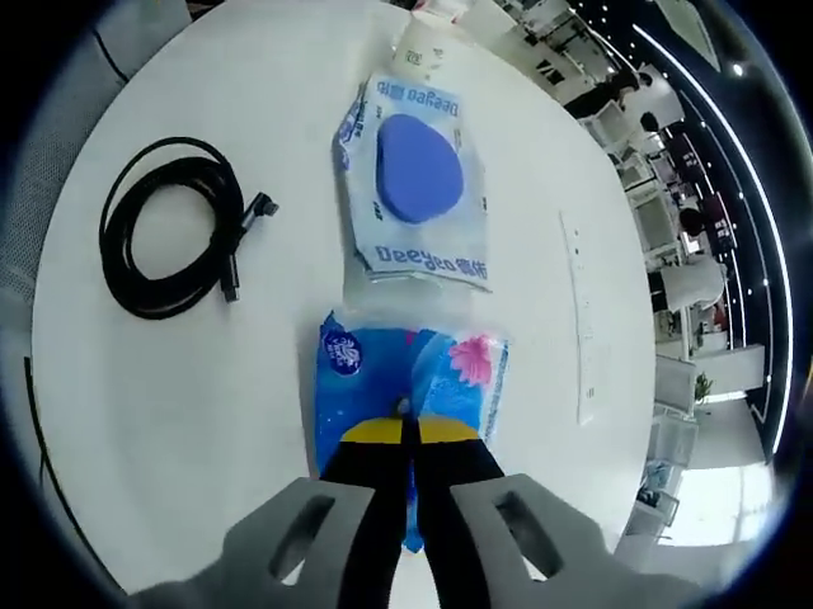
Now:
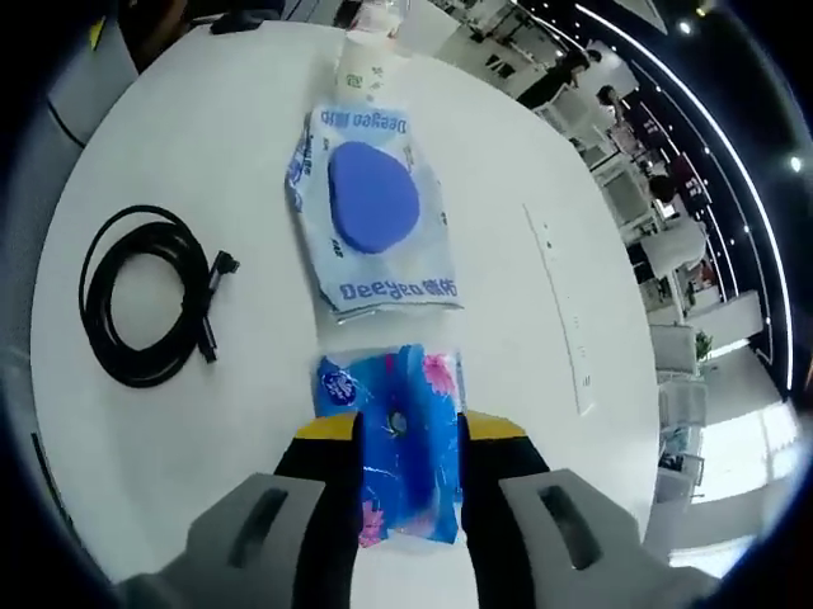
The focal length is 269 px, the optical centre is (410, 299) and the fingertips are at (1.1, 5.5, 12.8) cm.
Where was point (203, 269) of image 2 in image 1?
[238, 209]
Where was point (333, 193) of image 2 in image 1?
[380, 159]
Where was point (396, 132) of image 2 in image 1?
[449, 114]
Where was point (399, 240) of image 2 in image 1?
[439, 215]
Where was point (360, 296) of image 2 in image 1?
[395, 260]
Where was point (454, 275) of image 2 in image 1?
[486, 260]
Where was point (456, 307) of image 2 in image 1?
[485, 290]
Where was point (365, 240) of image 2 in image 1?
[406, 208]
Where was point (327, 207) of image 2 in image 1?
[372, 171]
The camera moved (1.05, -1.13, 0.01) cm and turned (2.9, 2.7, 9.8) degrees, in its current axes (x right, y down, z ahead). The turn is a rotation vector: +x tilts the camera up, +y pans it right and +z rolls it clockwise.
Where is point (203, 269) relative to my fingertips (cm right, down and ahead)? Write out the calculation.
Match in image 1: (238, 209)
Lens distortion: too large to triangulate
Depth by eye ≈ 12.8 cm
Right of the camera ≈ -12.6 cm
Down from the camera ≈ -1.8 cm
From the fingertips = (right, down, depth) − fingertips = (-12.6, -1.8, 12.8) − (1.1, 5.5, 12.8) = (-13.7, -7.3, 0.0) cm
Is that point where the fingertips would close? no
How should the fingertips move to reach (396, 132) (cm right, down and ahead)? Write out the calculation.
Match in image 1: (449, 114)
Lens distortion: too large to triangulate
Depth by eye ≈ 24.1 cm
Right of the camera ≈ -1.4 cm
Down from the camera ≈ -17.4 cm
From the fingertips = (right, down, depth) − fingertips = (-1.4, -17.4, 24.1) − (1.1, 5.5, 12.8) = (-2.5, -22.9, 11.3) cm
Is that point where the fingertips would close? no
